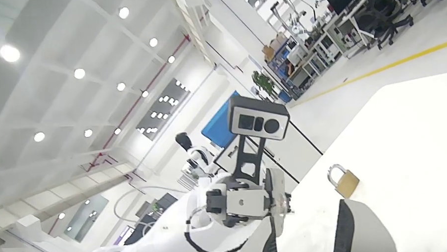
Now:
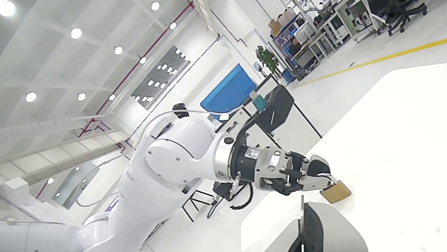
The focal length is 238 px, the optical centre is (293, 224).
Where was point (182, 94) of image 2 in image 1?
[184, 123]
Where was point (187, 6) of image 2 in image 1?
[183, 39]
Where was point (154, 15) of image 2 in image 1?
[153, 51]
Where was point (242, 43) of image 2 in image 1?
[239, 70]
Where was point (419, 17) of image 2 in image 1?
[406, 28]
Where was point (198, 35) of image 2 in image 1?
[196, 66]
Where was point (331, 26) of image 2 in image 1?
[322, 46]
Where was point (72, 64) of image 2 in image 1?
[77, 103]
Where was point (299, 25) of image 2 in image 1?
[291, 48]
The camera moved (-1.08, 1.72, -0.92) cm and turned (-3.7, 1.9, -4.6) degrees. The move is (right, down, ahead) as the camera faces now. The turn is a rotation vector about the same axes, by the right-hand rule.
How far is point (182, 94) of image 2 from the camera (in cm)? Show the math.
Match in image 1: (184, 123)
Lens distortion: too large to triangulate
Estimated depth ~ 547.9 cm
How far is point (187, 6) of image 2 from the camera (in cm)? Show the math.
Match in image 1: (183, 39)
Lens distortion: too large to triangulate
Estimated depth ~ 502.1 cm
